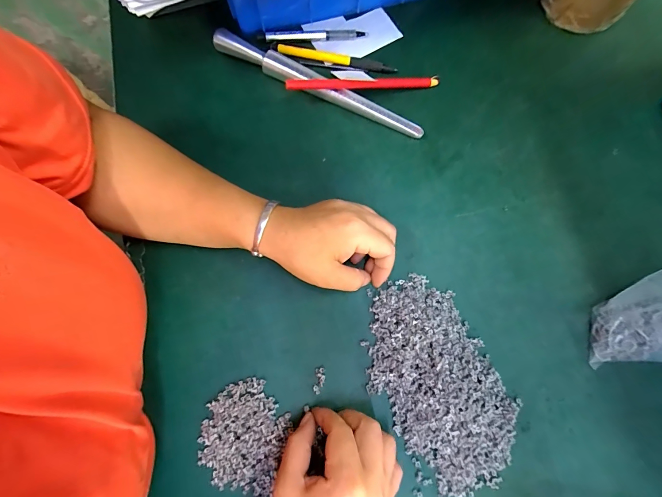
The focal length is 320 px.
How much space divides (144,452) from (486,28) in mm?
529

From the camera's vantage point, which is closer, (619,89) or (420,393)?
(420,393)

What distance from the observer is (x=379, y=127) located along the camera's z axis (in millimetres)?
340

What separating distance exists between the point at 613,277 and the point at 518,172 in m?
0.14

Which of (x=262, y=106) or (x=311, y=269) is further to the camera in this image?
(x=262, y=106)

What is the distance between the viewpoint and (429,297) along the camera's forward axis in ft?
0.98

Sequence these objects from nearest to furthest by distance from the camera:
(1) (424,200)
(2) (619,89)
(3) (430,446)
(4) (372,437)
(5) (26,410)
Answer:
(5) (26,410) < (4) (372,437) < (3) (430,446) < (1) (424,200) < (2) (619,89)

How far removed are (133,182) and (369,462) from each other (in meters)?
0.28

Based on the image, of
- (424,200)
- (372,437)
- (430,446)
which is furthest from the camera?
(424,200)

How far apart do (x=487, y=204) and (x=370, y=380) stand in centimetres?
21.1

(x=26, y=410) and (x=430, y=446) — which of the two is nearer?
(x=26, y=410)

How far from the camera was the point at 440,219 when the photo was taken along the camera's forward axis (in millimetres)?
320

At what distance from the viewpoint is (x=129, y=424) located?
0.713ft

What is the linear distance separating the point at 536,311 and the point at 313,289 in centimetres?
21.5

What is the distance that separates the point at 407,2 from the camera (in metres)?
0.37

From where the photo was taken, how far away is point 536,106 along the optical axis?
1.135 ft

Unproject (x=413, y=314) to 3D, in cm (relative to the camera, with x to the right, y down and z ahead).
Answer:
(7.5, 5.9, 28.5)

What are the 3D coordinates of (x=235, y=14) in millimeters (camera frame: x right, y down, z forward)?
(-107, -262, 355)

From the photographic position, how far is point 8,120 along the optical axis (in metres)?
0.17

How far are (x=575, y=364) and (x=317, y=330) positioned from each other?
243 millimetres

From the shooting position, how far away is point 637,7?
0.37m

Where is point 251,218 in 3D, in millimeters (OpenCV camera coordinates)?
(-65, -24, 257)

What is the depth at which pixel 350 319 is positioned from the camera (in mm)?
299
